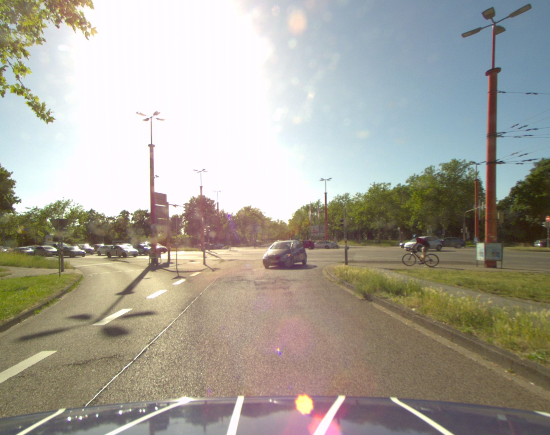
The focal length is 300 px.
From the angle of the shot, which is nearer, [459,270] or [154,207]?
[459,270]

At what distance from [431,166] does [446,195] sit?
766cm

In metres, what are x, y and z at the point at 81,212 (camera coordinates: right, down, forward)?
(-41.70, -1.10, 59.65)

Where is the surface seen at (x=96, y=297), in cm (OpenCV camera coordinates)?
(-598, 265, 910)

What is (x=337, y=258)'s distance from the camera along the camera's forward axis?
26.4 m

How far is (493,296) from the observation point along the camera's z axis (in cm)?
811

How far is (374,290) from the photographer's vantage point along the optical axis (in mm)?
8059

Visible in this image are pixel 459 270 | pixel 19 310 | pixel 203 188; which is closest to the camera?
pixel 19 310

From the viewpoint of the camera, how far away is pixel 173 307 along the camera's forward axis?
752 cm

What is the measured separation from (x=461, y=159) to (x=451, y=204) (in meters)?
9.67

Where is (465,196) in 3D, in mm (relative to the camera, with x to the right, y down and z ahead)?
(36575, -3683, 64034)

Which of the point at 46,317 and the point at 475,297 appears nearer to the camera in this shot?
the point at 46,317

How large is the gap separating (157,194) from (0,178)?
22.3 metres

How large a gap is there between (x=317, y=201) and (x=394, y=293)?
211 ft

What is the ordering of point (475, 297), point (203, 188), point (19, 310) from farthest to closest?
point (203, 188) > point (475, 297) > point (19, 310)

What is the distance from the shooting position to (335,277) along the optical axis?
11.7 m

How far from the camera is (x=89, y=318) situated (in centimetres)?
650

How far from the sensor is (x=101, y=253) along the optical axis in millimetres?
39560

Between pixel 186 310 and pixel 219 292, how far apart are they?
2690mm

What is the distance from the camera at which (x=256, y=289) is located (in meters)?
10.0

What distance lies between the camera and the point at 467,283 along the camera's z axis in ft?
33.8

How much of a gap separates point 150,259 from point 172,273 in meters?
14.1

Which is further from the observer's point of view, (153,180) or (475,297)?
(153,180)
